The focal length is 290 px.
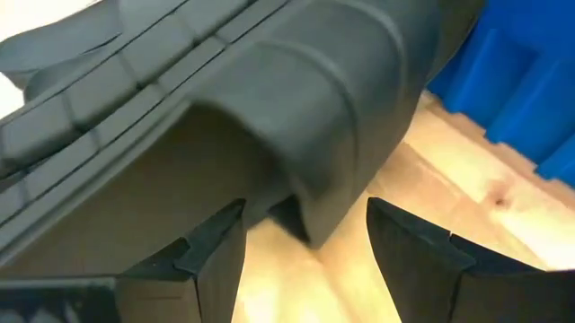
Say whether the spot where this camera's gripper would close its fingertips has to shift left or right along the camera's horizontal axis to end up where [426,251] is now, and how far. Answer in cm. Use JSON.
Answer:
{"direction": "right", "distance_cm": 2.3}

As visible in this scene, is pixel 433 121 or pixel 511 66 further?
pixel 433 121

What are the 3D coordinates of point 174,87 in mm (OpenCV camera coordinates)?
(-39, -25, 102)

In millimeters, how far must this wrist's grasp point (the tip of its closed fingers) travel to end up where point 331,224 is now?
18

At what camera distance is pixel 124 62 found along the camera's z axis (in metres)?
0.12

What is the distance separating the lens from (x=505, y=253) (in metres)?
0.15

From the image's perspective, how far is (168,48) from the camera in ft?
0.37

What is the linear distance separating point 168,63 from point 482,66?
0.16 metres

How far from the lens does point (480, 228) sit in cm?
15.4

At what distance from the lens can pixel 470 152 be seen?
0.18 m

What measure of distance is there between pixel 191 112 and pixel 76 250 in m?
0.07

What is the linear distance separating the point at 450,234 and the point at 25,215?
128 mm

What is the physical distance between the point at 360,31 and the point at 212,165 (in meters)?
0.07

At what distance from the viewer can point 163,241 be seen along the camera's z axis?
0.13 metres

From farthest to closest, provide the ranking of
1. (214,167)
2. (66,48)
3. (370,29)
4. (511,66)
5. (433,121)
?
(66,48), (433,121), (511,66), (214,167), (370,29)

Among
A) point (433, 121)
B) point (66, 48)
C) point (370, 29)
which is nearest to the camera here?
point (370, 29)

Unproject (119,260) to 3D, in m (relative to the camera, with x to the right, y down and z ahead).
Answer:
(-0.069, 0.042, 0.121)

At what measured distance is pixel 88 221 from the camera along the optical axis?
100 millimetres

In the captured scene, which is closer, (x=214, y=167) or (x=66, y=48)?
(x=214, y=167)

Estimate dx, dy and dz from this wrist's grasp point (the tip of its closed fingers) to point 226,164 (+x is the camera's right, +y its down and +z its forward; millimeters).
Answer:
(-34, -16, 7)

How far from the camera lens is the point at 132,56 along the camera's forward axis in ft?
0.38

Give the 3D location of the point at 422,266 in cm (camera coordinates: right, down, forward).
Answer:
(3.3, 2.6, 7.1)

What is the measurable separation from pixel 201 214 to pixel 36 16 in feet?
1.20

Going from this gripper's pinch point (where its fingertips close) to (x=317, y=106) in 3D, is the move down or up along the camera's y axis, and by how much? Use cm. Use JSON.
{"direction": "up", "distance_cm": 3.3}

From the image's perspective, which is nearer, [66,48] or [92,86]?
[92,86]

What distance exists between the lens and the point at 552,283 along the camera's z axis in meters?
0.04
